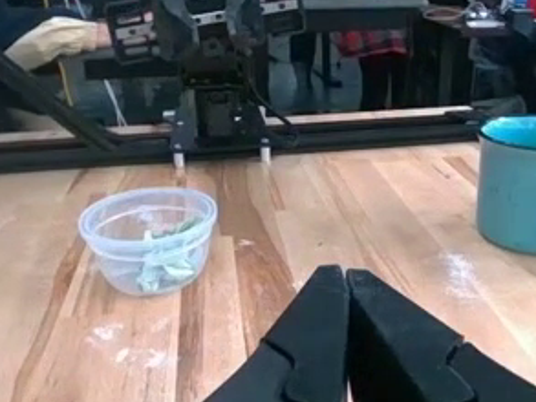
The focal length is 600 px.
In a selfie-style mirrored version of this photo, is the container seen at x=149, y=214 on the left side? no
If you ran np.flipud on the photo, which side would the container seen at x=149, y=214 appear on, left or right? left
